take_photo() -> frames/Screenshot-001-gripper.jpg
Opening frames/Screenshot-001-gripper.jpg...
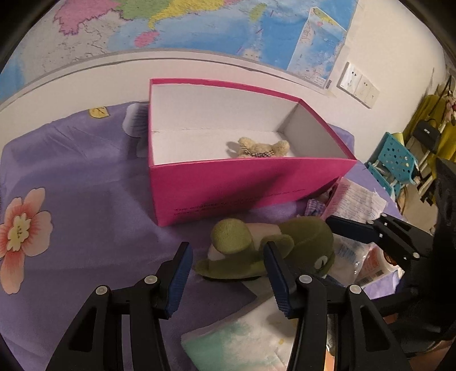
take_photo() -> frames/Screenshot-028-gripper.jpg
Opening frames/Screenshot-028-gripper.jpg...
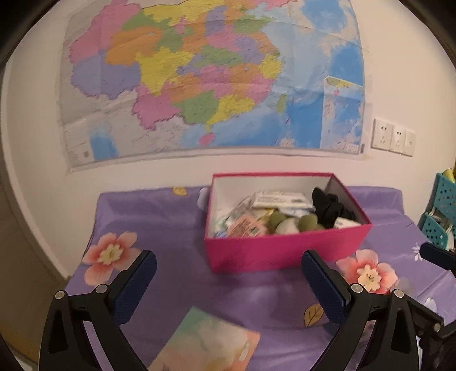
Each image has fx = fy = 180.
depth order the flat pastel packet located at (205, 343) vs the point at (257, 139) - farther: The point at (257, 139)
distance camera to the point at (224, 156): 16.0 inches
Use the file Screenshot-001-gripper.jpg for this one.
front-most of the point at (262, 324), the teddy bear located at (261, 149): The point at (262, 324)
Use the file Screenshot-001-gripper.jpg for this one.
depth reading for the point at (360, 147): 24.0 inches
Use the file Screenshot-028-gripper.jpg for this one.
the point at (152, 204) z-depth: 16.9 inches
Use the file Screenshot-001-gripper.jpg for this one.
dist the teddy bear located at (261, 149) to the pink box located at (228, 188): 4.8 inches
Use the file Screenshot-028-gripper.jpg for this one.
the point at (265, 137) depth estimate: 15.0 inches
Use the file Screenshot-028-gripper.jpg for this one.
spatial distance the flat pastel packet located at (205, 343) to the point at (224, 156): 14.5 inches
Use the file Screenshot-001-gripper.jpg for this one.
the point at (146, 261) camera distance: 6.1 inches
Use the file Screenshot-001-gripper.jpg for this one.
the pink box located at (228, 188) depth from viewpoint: 6.3 inches
